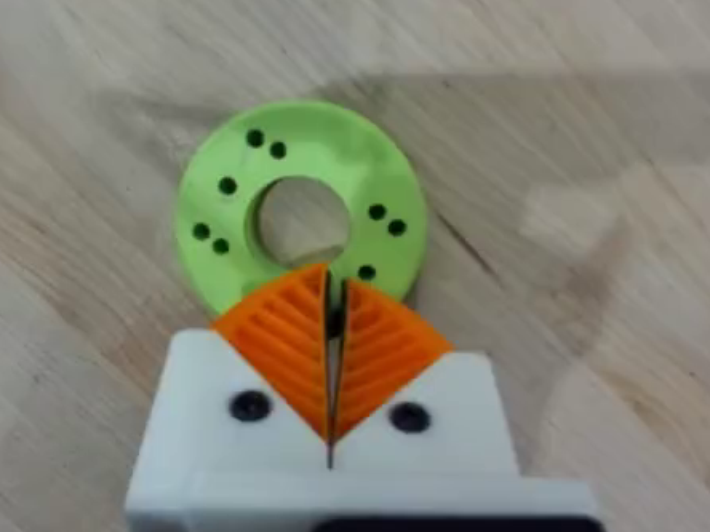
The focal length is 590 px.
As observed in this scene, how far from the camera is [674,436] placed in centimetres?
23.9

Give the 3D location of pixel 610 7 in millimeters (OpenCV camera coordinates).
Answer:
(88, -90, 208)

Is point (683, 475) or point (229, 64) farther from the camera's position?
point (683, 475)

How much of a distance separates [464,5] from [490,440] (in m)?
0.16

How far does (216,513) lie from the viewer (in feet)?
0.30

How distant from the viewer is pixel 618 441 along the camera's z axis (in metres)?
0.24

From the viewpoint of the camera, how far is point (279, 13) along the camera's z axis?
208 millimetres

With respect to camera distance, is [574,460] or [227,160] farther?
[574,460]

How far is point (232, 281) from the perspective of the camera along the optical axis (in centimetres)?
22.3

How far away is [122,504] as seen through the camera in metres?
0.25

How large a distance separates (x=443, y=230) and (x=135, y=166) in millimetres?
120

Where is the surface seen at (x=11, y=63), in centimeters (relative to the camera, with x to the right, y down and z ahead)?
(-12.9, -7.7, 21.1)

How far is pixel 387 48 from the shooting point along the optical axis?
8.28 inches

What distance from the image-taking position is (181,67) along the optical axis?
0.21 meters

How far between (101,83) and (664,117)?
20.5cm

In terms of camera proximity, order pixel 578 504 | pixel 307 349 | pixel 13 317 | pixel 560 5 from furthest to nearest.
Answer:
pixel 13 317 → pixel 560 5 → pixel 307 349 → pixel 578 504

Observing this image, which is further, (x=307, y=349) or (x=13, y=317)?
(x=13, y=317)

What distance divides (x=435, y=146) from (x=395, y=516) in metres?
0.15

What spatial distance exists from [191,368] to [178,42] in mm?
138

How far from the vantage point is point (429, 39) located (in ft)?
0.69

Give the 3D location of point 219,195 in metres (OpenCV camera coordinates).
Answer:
(-0.051, -0.027, 0.218)

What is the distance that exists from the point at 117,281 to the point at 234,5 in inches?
4.51

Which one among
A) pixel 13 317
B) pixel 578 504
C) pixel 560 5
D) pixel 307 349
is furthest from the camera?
pixel 13 317
